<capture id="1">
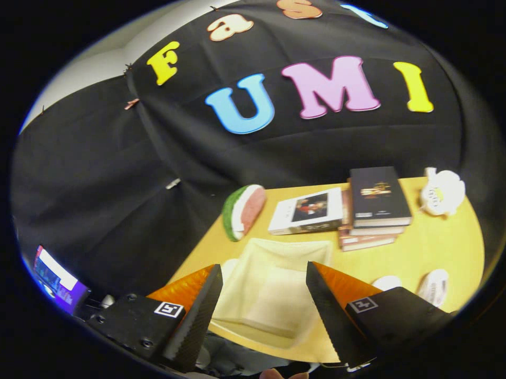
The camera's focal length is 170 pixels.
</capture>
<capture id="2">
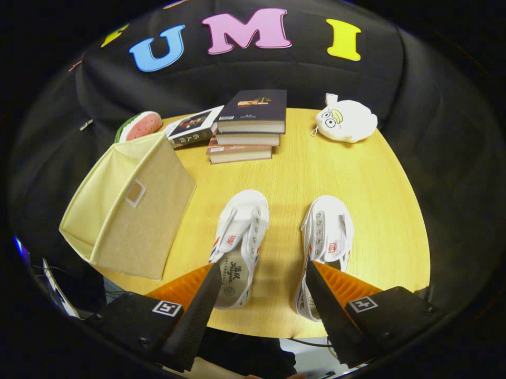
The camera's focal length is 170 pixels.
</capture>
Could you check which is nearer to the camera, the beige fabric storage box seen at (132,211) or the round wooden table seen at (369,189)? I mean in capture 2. The beige fabric storage box sits closer.
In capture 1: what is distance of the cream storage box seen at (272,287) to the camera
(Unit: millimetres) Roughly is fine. Roughly 402mm from the viewpoint.
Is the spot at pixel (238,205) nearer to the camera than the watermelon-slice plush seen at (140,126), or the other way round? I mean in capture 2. The spot at pixel (238,205), I think.
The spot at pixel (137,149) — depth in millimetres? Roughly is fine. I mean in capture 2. Roughly 328mm.
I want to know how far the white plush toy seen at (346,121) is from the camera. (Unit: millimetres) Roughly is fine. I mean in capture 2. That's 390mm.
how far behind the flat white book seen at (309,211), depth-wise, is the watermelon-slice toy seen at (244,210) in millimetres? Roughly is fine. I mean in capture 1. My estimate is 97mm.
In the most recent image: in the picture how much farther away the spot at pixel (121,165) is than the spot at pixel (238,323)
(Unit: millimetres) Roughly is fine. The spot at pixel (121,165) is farther by 139mm.
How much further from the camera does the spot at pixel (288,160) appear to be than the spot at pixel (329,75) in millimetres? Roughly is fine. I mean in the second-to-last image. The spot at pixel (288,160) is farther by 324mm.
